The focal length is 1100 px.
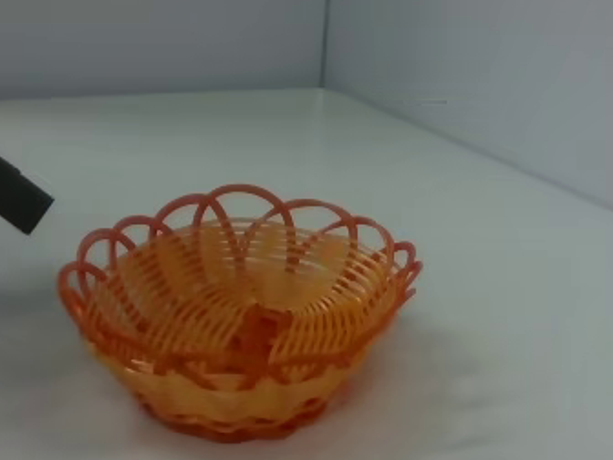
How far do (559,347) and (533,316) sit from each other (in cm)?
3.4

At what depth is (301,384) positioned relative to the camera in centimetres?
38.3

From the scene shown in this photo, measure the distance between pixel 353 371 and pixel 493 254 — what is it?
0.683ft

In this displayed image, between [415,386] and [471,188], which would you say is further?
[471,188]

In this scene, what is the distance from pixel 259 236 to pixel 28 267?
124mm

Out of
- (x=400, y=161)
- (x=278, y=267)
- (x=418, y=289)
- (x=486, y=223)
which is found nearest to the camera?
(x=278, y=267)

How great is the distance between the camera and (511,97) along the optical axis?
0.755 m

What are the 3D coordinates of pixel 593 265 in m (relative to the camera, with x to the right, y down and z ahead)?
(0.151, 0.019, 0.590)

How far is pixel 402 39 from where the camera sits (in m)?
0.865

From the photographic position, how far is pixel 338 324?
42.9 centimetres

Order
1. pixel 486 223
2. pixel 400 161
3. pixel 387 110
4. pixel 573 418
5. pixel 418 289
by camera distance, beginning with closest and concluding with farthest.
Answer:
pixel 573 418, pixel 418 289, pixel 486 223, pixel 400 161, pixel 387 110

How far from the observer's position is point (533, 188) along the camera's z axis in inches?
28.21

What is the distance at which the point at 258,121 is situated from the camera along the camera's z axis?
2.761 feet

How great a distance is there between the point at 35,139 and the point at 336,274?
1.164 feet

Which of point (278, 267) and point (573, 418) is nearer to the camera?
point (573, 418)

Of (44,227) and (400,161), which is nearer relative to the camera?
(44,227)

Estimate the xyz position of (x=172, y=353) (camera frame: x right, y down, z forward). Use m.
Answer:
(-0.046, 0.042, 0.376)

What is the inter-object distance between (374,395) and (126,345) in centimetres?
10.7

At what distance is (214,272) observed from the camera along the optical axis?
0.473m

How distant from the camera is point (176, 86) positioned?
0.922 metres

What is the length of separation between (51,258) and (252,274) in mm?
125

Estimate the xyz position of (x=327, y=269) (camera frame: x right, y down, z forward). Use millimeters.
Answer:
(9, 17, 479)

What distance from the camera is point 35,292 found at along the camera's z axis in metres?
0.506
